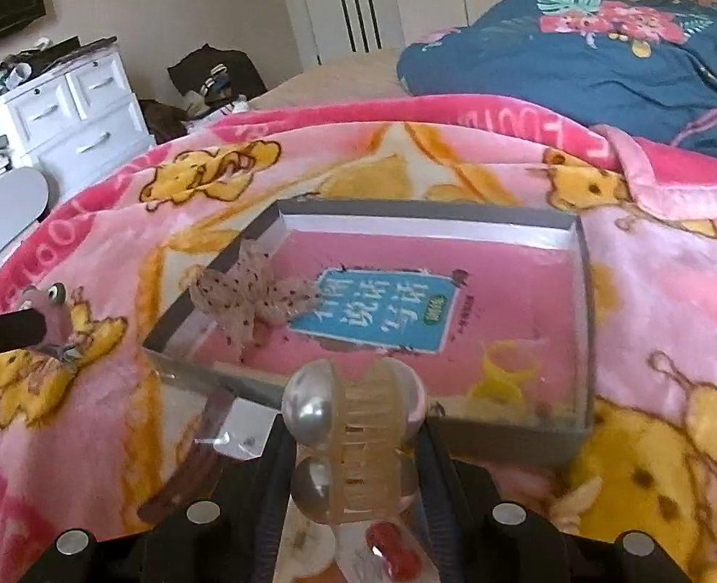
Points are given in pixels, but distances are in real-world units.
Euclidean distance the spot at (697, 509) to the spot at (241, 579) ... 240 millimetres
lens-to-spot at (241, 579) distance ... 57 millimetres
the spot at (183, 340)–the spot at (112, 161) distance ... 1386 millimetres
